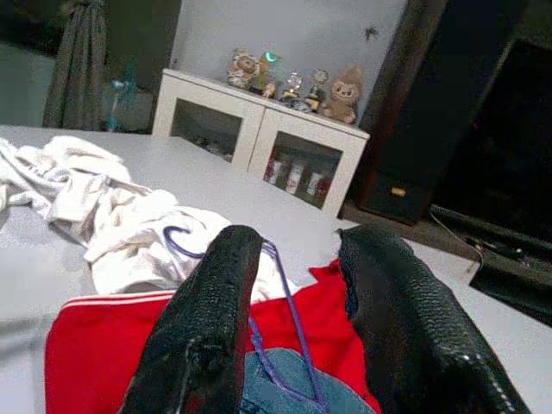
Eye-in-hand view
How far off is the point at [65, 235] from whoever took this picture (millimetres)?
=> 446 mm
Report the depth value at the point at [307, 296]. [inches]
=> 18.0 in
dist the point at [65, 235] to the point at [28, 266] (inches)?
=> 3.1 in
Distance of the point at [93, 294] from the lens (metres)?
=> 0.362 m
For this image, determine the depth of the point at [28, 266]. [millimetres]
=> 372 mm
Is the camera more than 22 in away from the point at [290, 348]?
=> No
